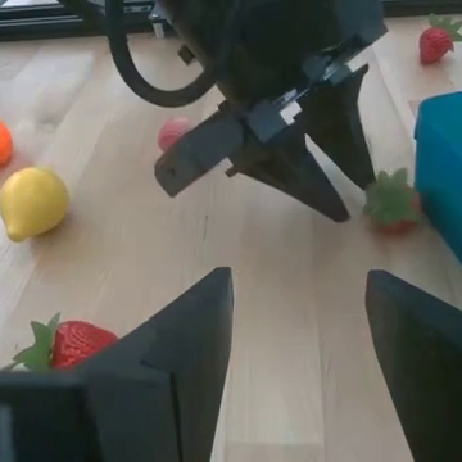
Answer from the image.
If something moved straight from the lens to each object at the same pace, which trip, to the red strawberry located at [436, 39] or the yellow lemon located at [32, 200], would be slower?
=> the red strawberry
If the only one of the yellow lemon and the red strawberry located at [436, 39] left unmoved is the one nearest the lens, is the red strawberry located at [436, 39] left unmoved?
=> no
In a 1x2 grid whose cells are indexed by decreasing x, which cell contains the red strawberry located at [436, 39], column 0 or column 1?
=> column 0
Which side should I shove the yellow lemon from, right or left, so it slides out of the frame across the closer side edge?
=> right
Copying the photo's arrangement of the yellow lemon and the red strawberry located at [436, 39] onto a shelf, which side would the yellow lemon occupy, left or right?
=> left
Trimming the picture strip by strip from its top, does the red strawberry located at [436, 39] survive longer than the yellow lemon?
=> no
